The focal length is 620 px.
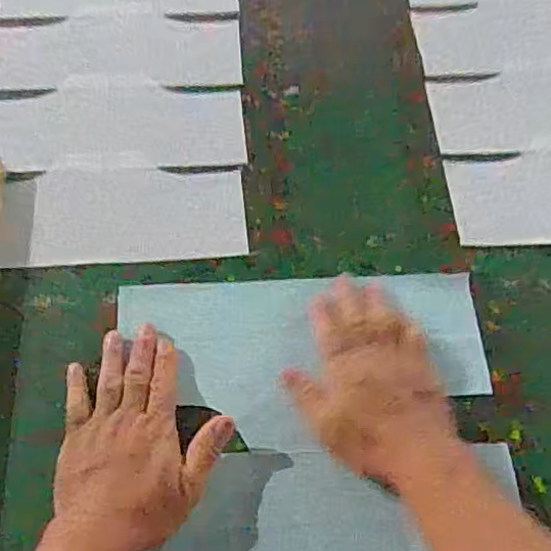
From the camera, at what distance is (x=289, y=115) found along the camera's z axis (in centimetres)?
72.2

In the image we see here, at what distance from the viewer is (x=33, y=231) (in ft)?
1.996

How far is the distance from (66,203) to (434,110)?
42.1cm

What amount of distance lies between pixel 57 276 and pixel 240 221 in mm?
188

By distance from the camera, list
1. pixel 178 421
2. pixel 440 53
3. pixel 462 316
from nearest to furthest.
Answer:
1. pixel 178 421
2. pixel 462 316
3. pixel 440 53

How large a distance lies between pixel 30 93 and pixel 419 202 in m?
0.448

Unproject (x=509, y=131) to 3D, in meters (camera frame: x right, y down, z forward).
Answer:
(0.259, -0.158, 0.737)

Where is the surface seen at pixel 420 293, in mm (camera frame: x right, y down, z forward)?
(135, 19, 595)

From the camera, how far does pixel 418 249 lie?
0.628 m

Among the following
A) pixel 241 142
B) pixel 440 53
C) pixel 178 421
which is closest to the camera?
pixel 178 421

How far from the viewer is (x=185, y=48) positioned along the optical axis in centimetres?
77.9

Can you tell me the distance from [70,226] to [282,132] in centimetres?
25.3

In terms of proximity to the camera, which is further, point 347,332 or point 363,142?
point 363,142

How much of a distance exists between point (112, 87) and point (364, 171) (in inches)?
12.05

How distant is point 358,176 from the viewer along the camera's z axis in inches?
26.50

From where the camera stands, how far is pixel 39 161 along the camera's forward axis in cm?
65.2

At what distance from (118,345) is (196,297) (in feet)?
0.290

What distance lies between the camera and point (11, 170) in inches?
25.05

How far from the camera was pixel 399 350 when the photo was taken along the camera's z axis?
0.545 meters

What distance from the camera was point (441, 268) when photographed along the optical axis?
61.7cm

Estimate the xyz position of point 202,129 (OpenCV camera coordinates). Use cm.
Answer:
(-8.1, -15.9, 70.2)

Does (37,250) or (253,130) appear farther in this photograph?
(253,130)

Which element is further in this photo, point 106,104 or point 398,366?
point 106,104
